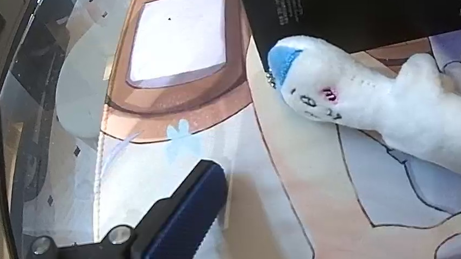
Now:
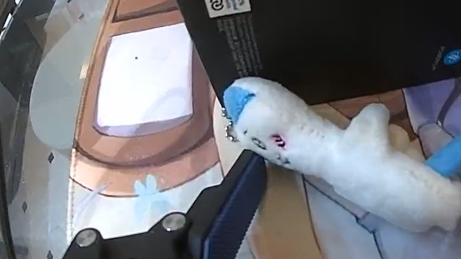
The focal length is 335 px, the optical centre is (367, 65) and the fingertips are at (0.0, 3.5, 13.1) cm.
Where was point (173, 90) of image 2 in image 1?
[207, 44]
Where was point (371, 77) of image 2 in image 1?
[402, 23]
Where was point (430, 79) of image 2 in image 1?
[454, 23]
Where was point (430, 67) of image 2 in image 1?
[457, 12]
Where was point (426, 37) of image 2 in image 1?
out of view
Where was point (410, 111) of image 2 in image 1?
[436, 53]
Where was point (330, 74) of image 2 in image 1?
[365, 20]
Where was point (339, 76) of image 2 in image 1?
[373, 22]
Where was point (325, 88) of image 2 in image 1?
[361, 35]
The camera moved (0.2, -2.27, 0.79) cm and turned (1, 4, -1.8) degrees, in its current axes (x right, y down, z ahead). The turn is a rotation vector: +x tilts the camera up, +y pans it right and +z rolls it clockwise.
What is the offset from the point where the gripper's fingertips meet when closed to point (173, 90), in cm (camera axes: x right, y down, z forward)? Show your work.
In image 1: (207, 44)
Lens distortion: too large to triangulate
Estimated depth ≈ 13.9 cm
Right of the camera ≈ -9.1 cm
Down from the camera ≈ 1.2 cm
From the fingertips = (right, down, depth) - fingertips = (-9.1, 1.2, 13.9) - (0.0, 3.5, 13.1) = (-9.1, -2.3, 0.8) cm
If I closed now, would that point be between the fingertips? no
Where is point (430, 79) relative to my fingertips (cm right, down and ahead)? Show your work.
In image 1: (454, 23)
Lens distortion: small
With the camera's turn undone = (454, 23) rotated by (-1, -4, 1.8) degrees = (430, 32)
Shift in y = 32 - 79 = -47 px
Pixels from centre = 32 - 65 = -33 px
Depth = (focal length · move down - pixels from centre · move ahead) / shift = (335 · (-2.27) - (-33) · 0.79) / (-47) = (-760.45 - (-26.07)) / (-47) = -734.38 / (-47) = 15.6 cm
Right of the camera = (x - centre x) · depth / focal length = (430 - 367) · 15.6 / 335 = 2.9 cm
Down from the camera = (y - centre y) · depth / focal length = (79 - 65) · 15.6 / 335 = 0.7 cm
From the fingertips = (right, down, depth) - fingertips = (2.9, 0.7, 15.6) - (0.0, 3.5, 13.1) = (2.9, -2.8, 2.5) cm
If I closed now, would that point be between the fingertips? no
